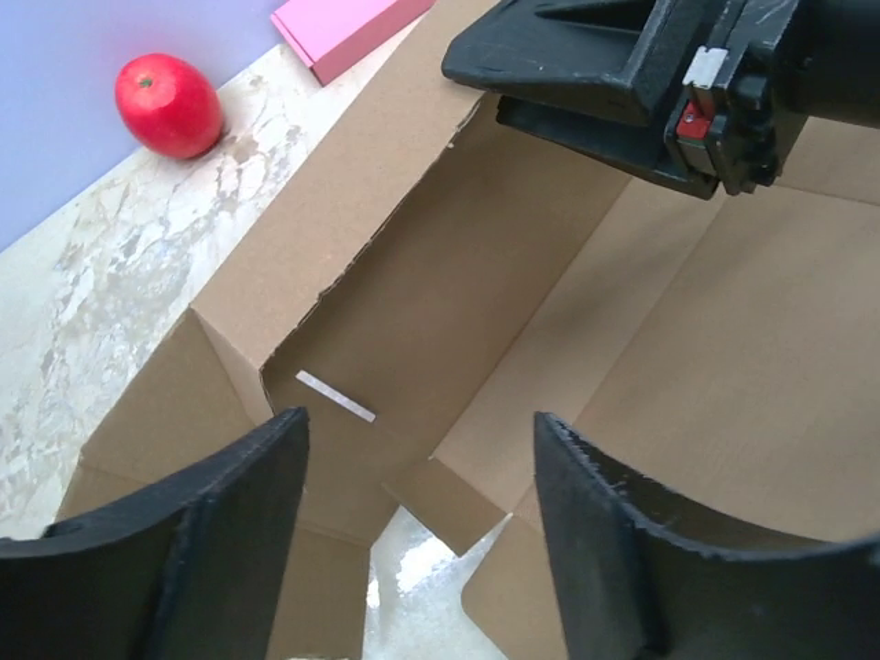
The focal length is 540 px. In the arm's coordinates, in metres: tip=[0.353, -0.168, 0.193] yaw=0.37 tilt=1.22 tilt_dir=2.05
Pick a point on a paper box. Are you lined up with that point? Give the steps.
Paper box: pixel (332, 35)
Spot straight below the gripper: (516, 483)
Error right in the image ≈ -0.131 m
Error up in the image ≈ 0.354 m
Image right, in the arm's axes = (cos(yaw), sin(yaw)) = (cos(0.37), sin(0.37)) = (0.932, 0.362)
Image up, in the arm's axes = (-sin(yaw), cos(yaw)) = (-0.362, 0.932)
Move = error right × image right + error up × image up = -0.131 × (0.932, 0.362) + 0.354 × (-0.362, 0.932) = (-0.250, 0.283) m
New position = tip + move = (0.353, -0.168) + (-0.250, 0.283) = (0.103, 0.115) m
Length of the move = √((-0.250)² + 0.283²) = 0.378 m
Lined up (within 0.02 m)? 0.378 ≥ 0.02, so no
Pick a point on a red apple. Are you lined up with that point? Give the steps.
Red apple: pixel (167, 102)
Spot straight below the gripper: (516, 483)
Error right in the image ≈ -0.247 m
Error up in the image ≈ 0.281 m
Image right, in the arm's axes = (cos(yaw), sin(yaw)) = (cos(0.37), sin(0.37)) = (0.932, 0.362)
Image up, in the arm's axes = (-sin(yaw), cos(yaw)) = (-0.362, 0.932)
Move = error right × image right + error up × image up = -0.247 × (0.932, 0.362) + 0.281 × (-0.362, 0.932) = (-0.332, 0.172) m
New position = tip + move = (0.353, -0.168) + (-0.332, 0.172) = (0.021, 0.004) m
Length of the move = √((-0.332)² + 0.172²) = 0.374 m
Lined up (within 0.02 m)? 0.374 ≥ 0.02, so no
